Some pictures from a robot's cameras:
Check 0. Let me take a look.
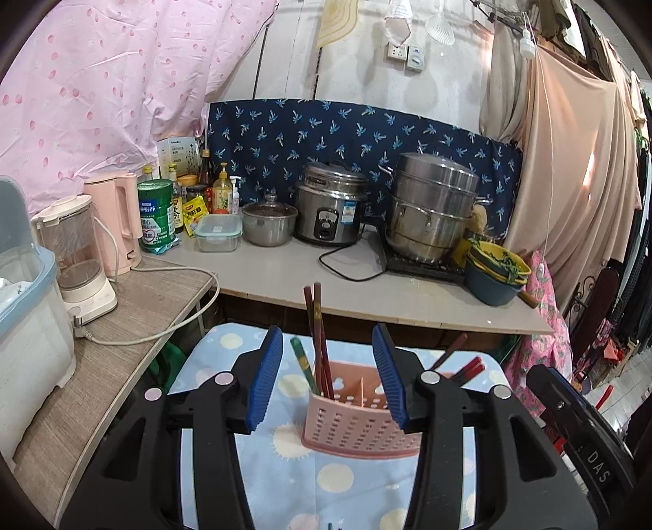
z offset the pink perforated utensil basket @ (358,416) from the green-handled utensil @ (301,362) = 4 centimeters
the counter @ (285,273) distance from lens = 67 centimeters
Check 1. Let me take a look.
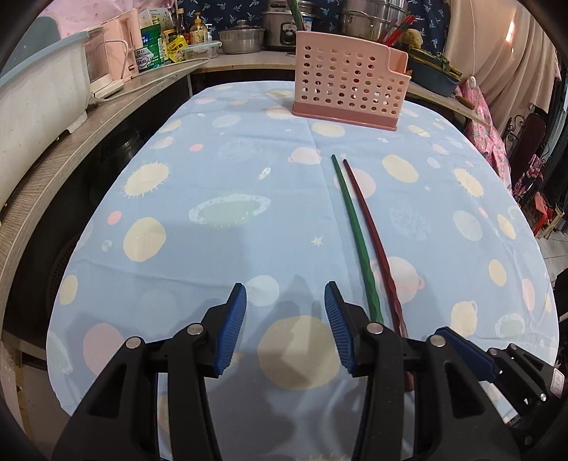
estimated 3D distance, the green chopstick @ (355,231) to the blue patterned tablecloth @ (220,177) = 15 centimeters
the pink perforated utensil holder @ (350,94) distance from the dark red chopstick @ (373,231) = 23 centimeters
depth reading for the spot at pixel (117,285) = 14 centimeters
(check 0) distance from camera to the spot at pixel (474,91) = 84 centimeters
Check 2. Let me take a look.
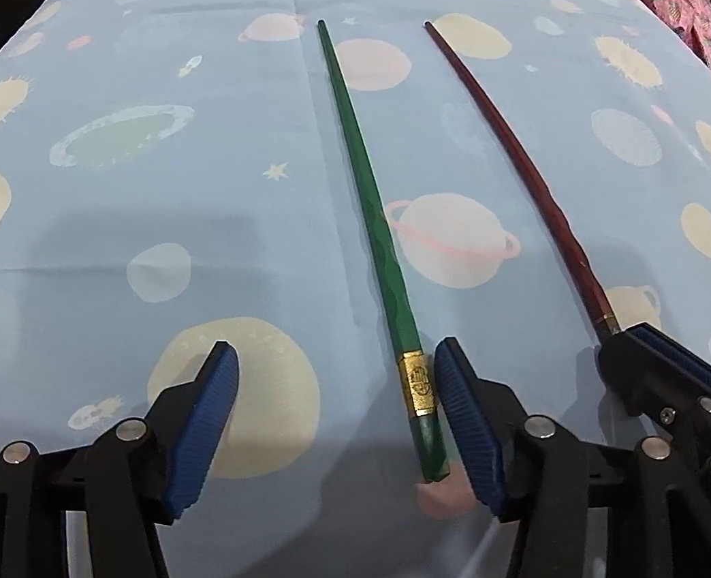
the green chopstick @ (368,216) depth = 15 centimeters
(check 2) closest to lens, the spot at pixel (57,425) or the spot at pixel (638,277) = the spot at pixel (57,425)
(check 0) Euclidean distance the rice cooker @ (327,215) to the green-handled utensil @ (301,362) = 63 centimeters
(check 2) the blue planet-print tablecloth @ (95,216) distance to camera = 14 centimeters
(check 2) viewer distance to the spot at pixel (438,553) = 10 centimeters
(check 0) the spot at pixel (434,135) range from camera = 87 centimeters
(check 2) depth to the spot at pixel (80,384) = 11 centimeters
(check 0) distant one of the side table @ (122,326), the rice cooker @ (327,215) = the rice cooker
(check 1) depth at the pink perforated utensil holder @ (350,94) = 28 centimeters
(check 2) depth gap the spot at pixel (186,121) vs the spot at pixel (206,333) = 4 centimeters
